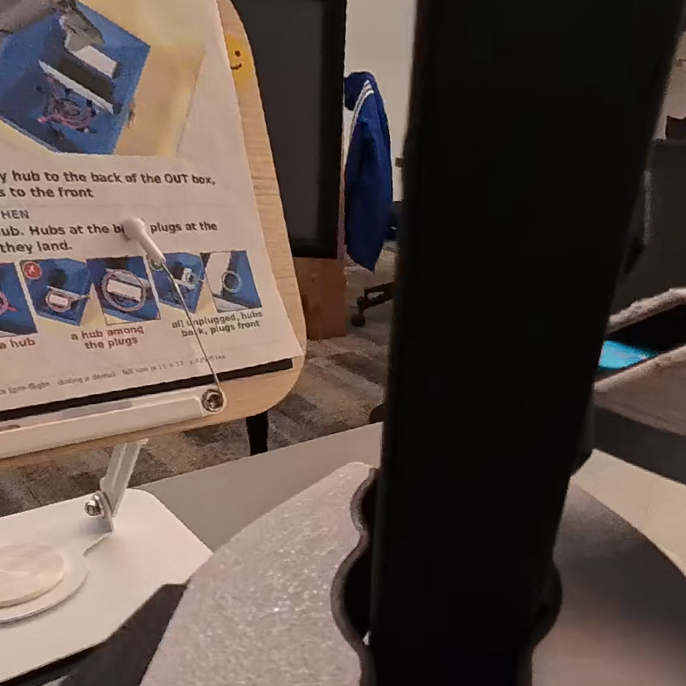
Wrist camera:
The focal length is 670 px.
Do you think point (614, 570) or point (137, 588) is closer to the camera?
Point (614, 570).
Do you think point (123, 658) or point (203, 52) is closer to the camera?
Point (123, 658).
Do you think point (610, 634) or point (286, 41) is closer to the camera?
Point (610, 634).
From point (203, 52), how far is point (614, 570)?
14.9 inches.
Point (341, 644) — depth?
3.1 inches.
